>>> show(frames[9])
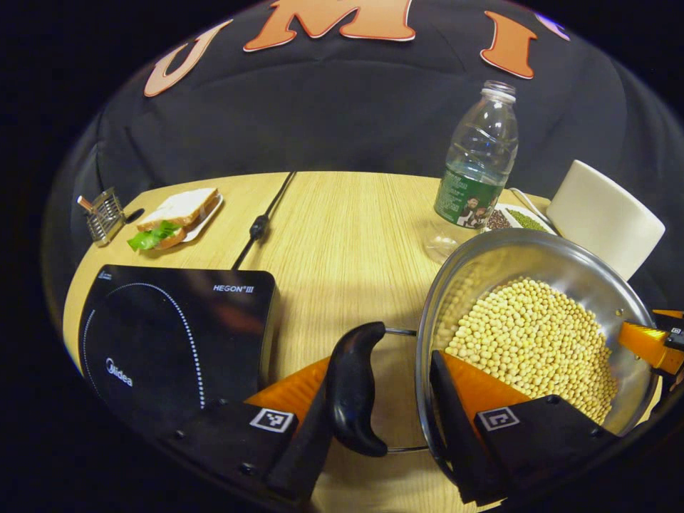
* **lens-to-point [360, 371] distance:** 102 mm
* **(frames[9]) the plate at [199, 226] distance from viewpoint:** 280 mm
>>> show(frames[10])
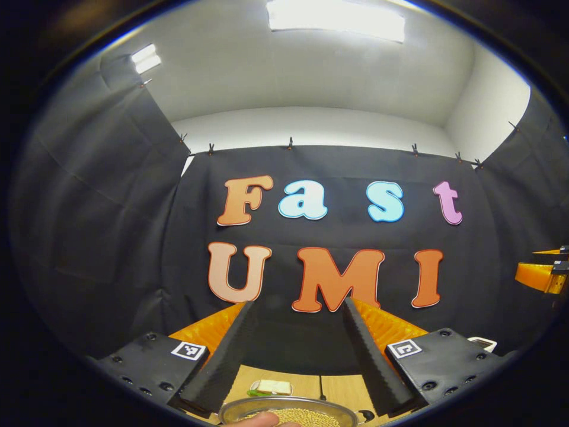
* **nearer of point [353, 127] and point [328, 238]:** point [328, 238]
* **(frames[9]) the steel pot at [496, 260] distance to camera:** 164 mm
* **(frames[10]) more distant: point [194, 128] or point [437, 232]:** point [194, 128]
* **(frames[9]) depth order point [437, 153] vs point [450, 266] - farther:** point [437, 153]
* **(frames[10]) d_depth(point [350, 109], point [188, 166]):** 1076 mm
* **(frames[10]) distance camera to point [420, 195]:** 726 mm
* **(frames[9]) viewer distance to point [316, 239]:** 279 mm
